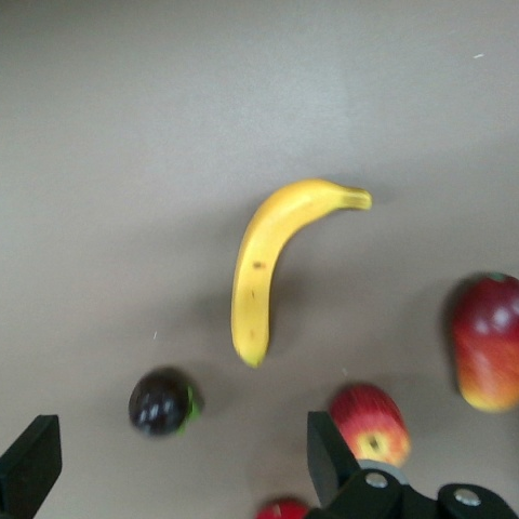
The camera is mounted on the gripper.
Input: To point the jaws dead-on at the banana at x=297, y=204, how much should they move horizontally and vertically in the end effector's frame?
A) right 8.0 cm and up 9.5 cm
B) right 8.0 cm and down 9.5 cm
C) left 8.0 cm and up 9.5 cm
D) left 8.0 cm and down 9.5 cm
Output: A
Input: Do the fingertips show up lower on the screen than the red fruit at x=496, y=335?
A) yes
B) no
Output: A
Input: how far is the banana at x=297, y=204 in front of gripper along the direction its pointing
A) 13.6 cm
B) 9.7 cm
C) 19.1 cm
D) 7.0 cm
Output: C
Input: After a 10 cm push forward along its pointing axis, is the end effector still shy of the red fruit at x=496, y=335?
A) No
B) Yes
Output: B
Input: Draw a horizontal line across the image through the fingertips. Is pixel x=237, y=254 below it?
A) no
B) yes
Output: A
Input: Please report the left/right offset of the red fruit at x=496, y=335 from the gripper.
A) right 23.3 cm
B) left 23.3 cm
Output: A
